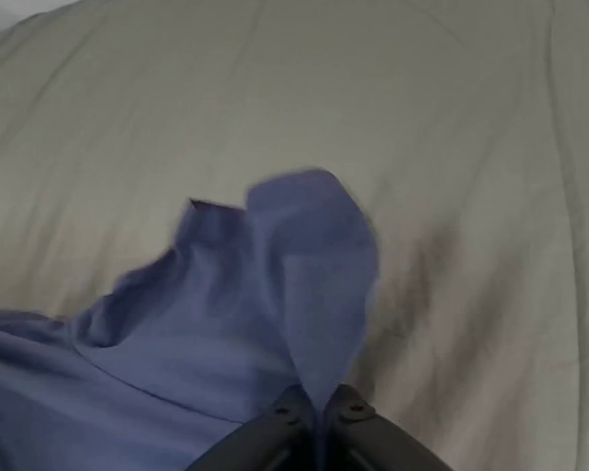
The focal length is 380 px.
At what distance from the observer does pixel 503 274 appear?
8.52 inches

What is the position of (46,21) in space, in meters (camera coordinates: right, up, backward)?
(-0.611, 0.510, -0.716)

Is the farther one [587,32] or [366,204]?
[587,32]

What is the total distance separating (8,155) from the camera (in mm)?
398

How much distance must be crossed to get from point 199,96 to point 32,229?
0.696 ft

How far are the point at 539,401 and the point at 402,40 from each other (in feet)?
1.186

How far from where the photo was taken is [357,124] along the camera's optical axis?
306 mm

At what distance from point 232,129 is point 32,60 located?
55.4 centimetres

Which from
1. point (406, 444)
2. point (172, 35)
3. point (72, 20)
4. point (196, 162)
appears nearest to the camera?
point (406, 444)

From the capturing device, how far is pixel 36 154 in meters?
0.381

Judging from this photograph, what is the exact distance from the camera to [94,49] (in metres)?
0.512

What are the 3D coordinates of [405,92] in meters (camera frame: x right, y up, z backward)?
(0.098, 0.128, -0.319)

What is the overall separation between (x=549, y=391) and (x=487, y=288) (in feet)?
0.242

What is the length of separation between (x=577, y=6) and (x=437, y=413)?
560 millimetres

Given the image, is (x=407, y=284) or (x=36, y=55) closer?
(x=407, y=284)

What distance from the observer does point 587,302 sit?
0.633 feet

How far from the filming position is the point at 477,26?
0.365m

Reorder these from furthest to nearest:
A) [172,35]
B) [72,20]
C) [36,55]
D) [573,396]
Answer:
1. [72,20]
2. [36,55]
3. [172,35]
4. [573,396]

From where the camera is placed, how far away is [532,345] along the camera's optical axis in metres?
0.190

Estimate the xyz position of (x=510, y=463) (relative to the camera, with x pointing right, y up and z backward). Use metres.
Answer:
(0.114, -0.124, -0.161)

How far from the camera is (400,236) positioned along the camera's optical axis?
245 millimetres

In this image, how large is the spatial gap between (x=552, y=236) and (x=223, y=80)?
337 mm
